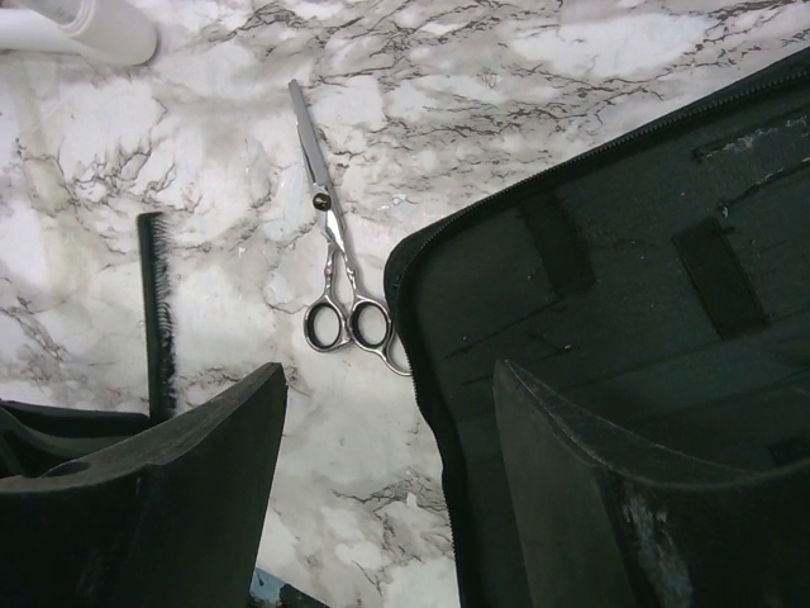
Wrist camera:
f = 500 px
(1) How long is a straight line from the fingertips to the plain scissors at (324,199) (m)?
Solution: 0.132 m
